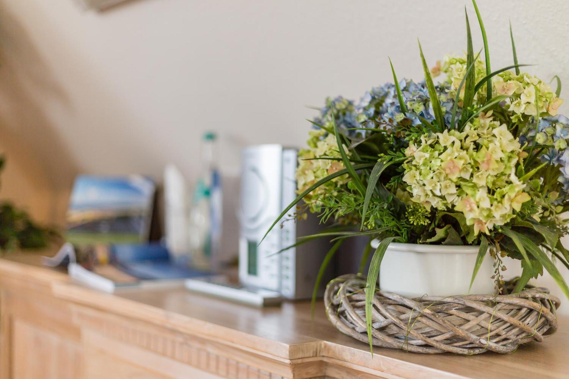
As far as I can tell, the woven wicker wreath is 99 centimeters from the camera.
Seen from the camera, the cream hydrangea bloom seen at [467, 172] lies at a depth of 96 centimeters.
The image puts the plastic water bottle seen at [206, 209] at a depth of 199 centimeters.
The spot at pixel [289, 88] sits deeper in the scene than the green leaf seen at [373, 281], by 59 centimeters.
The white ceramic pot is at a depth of 104 centimeters.
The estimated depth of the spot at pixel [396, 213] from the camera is 107 centimeters.
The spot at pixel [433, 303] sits 101 centimeters from the camera.
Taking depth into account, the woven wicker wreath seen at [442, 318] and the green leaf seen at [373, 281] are 10 centimeters apart.
